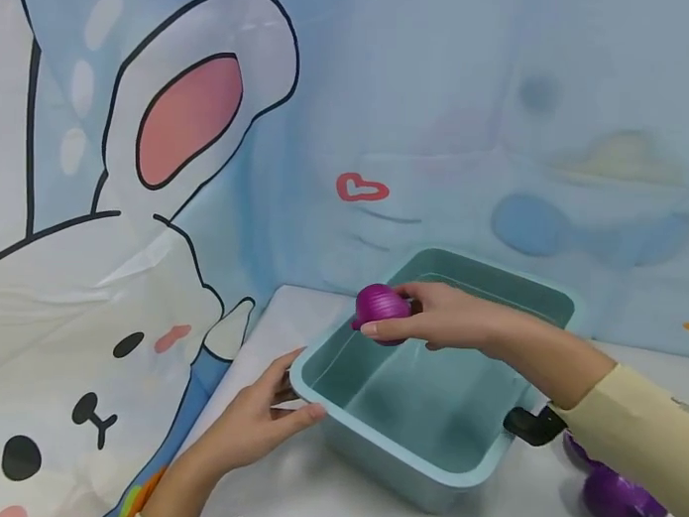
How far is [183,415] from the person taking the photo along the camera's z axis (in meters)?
0.639

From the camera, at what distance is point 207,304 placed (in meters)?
0.625

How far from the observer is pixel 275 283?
0.859 m

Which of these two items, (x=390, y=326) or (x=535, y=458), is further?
(x=535, y=458)

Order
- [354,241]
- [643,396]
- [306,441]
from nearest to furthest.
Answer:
[643,396] < [306,441] < [354,241]

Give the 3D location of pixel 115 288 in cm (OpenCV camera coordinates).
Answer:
(-21.6, 3.1, 44.3)

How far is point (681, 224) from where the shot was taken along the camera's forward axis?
0.580m

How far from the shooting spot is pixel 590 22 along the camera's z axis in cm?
44.7

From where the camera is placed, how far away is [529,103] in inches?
20.59

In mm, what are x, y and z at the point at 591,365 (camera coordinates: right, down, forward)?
(186, 90, 389)

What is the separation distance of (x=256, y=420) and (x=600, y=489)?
376 mm

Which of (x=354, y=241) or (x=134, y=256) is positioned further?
(x=354, y=241)

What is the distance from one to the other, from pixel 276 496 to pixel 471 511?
0.744ft

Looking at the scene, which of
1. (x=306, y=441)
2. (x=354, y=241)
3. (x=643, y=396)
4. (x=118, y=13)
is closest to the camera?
(x=643, y=396)

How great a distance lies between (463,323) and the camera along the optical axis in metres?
0.432

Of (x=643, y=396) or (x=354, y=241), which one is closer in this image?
(x=643, y=396)

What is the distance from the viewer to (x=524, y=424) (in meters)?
0.446

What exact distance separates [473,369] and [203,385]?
390 millimetres

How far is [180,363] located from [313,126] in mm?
382

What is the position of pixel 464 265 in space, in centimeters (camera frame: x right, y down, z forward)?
(16.5, 1.1, 69.3)

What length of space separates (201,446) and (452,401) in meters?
0.348

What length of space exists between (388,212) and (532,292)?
21.8 cm

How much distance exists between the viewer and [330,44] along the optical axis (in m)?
0.527
